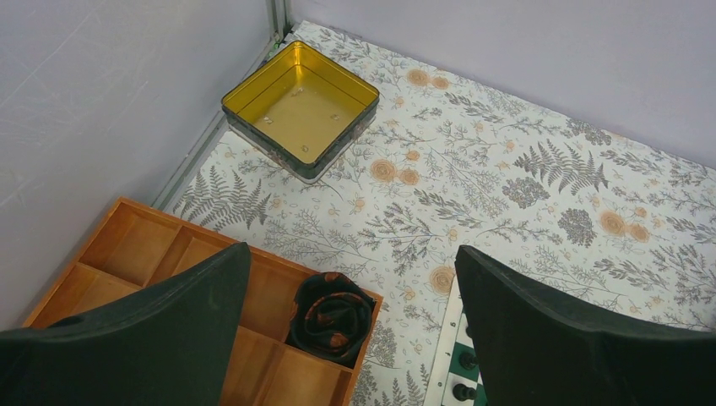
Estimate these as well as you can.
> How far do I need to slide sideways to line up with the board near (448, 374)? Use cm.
Looks like 10.9 centimeters to the right.
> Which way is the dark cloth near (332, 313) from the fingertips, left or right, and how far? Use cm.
Best guess: 2.8 centimeters to the left.
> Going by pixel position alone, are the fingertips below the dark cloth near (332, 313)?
No.
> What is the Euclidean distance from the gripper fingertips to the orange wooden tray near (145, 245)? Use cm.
41.4 centimeters in a straight line.
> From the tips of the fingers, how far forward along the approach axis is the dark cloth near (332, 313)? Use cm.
About 8.7 centimeters along the axis.
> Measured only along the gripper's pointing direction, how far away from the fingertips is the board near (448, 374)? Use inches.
1.7 inches along the approach axis.
